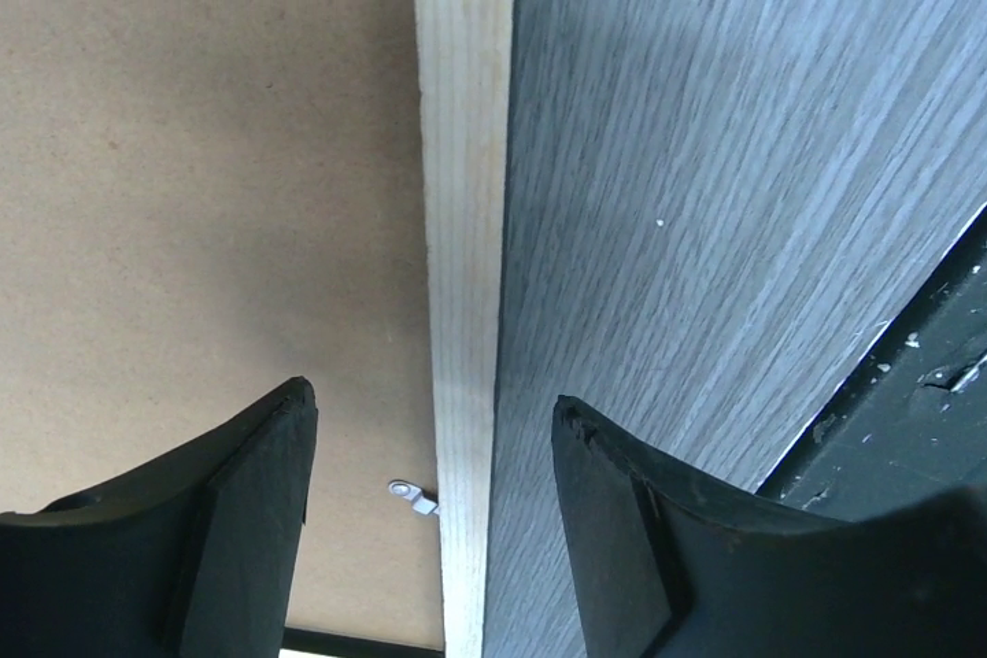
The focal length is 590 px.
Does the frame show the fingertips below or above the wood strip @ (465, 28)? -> Below
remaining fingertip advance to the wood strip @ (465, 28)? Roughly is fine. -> 0.01 metres
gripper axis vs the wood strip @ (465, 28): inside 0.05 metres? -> No
